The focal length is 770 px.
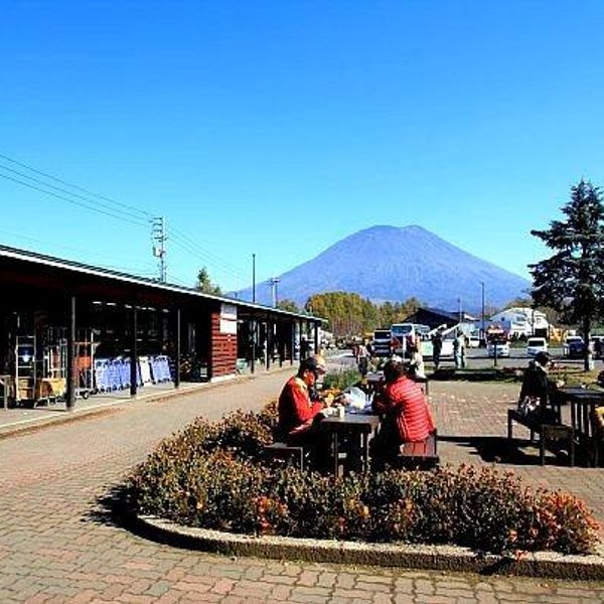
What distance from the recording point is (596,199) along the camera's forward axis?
97.0ft

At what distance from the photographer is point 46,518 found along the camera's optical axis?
6.54 metres

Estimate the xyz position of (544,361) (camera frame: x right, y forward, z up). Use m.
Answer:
(3.42, 10.87, -0.85)

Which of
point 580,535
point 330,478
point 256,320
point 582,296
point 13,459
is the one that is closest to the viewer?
point 580,535

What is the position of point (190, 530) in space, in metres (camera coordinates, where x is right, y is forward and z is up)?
(-0.84, 5.77, -1.71)

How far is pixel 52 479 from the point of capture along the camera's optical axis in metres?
8.25

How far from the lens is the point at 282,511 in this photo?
566 cm

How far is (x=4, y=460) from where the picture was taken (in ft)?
31.2

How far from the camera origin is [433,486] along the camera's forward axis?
574 centimetres

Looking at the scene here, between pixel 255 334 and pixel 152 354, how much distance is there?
13322mm

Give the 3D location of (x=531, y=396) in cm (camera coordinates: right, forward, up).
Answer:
(320, 1074, -132)

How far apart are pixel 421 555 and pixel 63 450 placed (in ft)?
21.6

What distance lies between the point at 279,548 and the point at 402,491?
1.02 meters

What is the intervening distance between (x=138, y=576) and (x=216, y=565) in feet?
1.78

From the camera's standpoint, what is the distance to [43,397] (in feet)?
51.3

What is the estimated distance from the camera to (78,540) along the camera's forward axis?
588 cm

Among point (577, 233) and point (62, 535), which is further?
point (577, 233)

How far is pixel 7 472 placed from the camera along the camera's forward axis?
28.5 feet

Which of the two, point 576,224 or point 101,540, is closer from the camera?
point 101,540

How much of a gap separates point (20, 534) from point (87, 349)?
13.4 meters

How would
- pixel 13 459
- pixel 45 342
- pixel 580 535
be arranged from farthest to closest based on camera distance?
pixel 45 342 > pixel 13 459 > pixel 580 535

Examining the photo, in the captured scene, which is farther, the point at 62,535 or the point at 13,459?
the point at 13,459

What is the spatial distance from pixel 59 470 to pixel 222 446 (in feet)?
6.21
